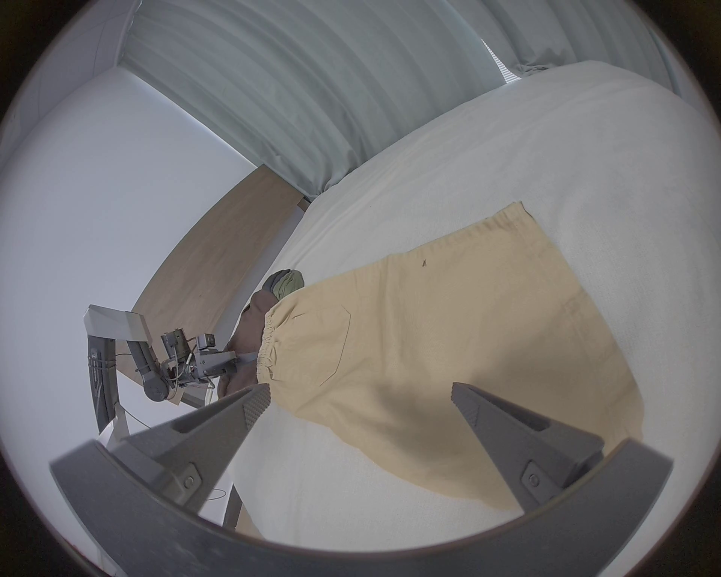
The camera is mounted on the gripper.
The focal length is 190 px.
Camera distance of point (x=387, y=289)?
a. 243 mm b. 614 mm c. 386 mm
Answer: a. 243 mm
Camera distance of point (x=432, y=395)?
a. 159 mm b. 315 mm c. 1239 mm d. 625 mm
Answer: a. 159 mm
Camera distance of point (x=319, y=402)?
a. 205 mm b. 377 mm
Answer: a. 205 mm
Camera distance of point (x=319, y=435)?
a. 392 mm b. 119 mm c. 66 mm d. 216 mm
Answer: d. 216 mm
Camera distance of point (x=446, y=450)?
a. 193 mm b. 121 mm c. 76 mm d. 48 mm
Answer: b. 121 mm
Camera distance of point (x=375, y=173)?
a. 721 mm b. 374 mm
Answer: a. 721 mm
